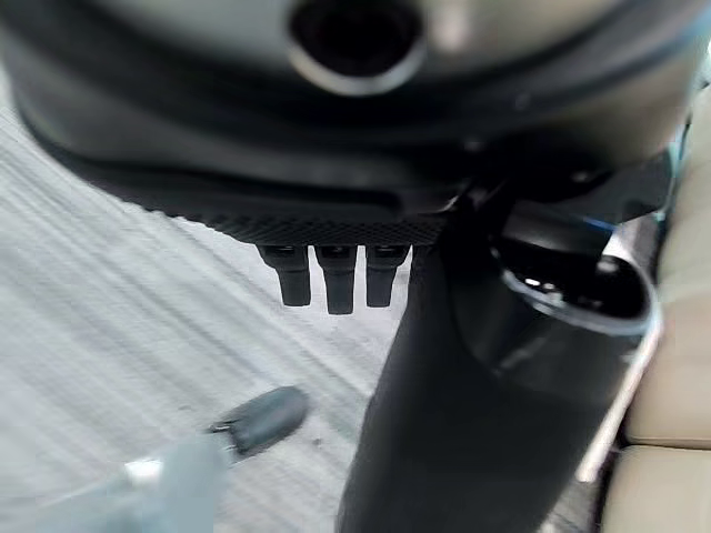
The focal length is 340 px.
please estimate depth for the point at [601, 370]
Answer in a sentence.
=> The camera sees the point at [601, 370] at a depth of 0.062 meters.
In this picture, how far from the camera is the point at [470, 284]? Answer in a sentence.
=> The distance from the camera to the point at [470, 284] is 0.070 meters.
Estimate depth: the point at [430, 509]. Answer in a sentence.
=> The distance between the camera and the point at [430, 509] comes out to 0.087 meters.
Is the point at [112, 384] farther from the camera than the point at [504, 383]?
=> Yes
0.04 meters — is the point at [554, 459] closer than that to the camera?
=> No
